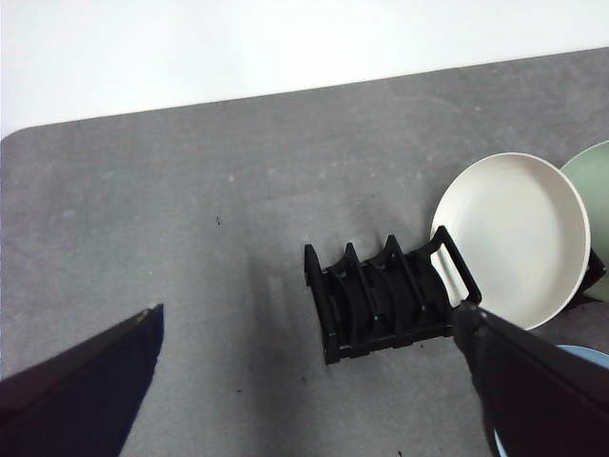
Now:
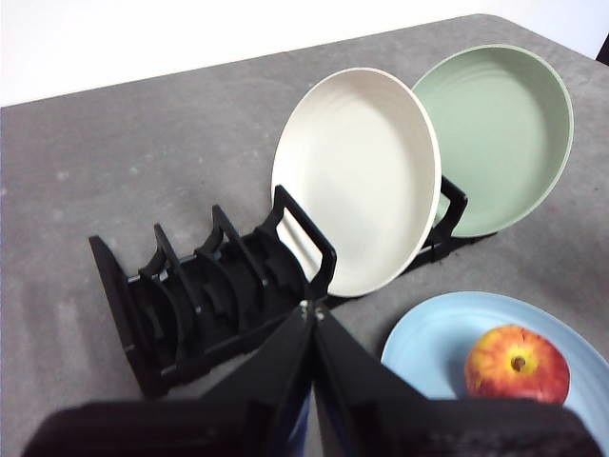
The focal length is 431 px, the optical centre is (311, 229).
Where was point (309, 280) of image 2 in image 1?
[453, 306]
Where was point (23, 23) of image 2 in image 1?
[256, 40]
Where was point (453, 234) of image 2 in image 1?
[585, 293]
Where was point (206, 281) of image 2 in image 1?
[372, 285]
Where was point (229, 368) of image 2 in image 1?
[382, 355]
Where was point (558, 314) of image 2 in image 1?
out of view
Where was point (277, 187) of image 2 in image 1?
[440, 226]
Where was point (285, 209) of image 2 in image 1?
[443, 244]
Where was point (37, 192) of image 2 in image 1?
[254, 183]
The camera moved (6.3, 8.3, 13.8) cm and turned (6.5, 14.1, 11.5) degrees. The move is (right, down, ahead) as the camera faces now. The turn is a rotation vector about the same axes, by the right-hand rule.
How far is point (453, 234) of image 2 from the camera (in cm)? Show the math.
In image 1: (585, 293)
Lens distortion: small
With the camera's turn undone = (585, 293) rotated by (-6.5, -14.1, -11.5) degrees = (468, 293)
Shift in y = 293 - 234 = 59 px
Pixels from centre = 293 - 229 = 64 px
Depth = (focal length * move down - pixels from centre * move ahead) / shift = (431 * 8.3 - 64 * 13.8) / 59 = (3577.3 - 883.2) / 59 = 2694.1 / 59 = 45.7 cm
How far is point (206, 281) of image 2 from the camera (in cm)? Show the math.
In image 1: (372, 285)
Lens distortion: small
With the camera's turn undone = (372, 285) rotated by (-6.5, -14.1, -11.5) degrees = (281, 332)
Shift in x = 281 - 206 = 75 px
Pixels from centre = 281 - 311 = -30 px
Depth = (focal length * move right - pixels from centre * move ahead) / shift = (431 * 6.3 - (-30) * 13.8) / 75 = (2715.3 - (-414)) / 75 = 3129.3 / 75 = 41.7 cm
